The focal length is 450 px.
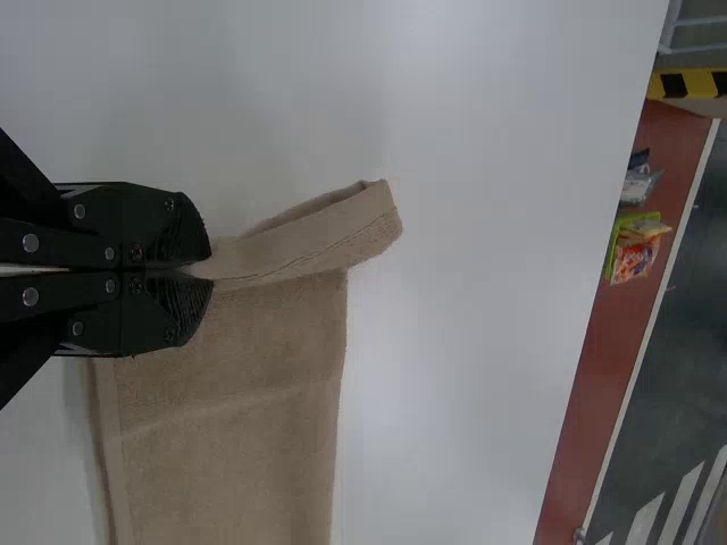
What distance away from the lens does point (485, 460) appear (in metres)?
0.518

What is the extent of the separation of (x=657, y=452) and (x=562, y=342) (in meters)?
4.060

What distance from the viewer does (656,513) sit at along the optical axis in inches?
163.85

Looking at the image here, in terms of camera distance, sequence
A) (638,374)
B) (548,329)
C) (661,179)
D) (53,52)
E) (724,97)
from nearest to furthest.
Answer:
(53,52) < (548,329) < (724,97) < (661,179) < (638,374)

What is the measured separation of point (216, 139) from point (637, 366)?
10.737ft

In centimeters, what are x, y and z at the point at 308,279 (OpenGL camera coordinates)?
(-3.8, -0.8, -31.3)

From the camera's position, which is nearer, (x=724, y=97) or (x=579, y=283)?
(x=579, y=283)

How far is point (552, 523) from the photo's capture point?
2.851 m

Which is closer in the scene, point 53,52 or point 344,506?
point 53,52

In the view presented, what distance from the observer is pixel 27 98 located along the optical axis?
203 millimetres

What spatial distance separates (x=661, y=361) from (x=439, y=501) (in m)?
3.315

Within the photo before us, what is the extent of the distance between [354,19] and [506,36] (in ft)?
0.458

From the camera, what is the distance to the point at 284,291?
305mm

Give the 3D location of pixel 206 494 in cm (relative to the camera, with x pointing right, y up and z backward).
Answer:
(-11.1, -16.1, -31.4)

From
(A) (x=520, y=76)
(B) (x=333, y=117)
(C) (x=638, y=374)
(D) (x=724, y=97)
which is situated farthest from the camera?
(C) (x=638, y=374)

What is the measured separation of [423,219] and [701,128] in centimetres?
276.5

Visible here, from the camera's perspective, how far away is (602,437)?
2881 mm

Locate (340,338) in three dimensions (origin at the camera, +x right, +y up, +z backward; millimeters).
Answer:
(-17, -54, -341)

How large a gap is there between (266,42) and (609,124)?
37.2 centimetres

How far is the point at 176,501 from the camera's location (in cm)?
30.3

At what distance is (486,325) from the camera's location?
1.456ft

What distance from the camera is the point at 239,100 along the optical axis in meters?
0.254

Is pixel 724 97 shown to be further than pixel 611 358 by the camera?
No
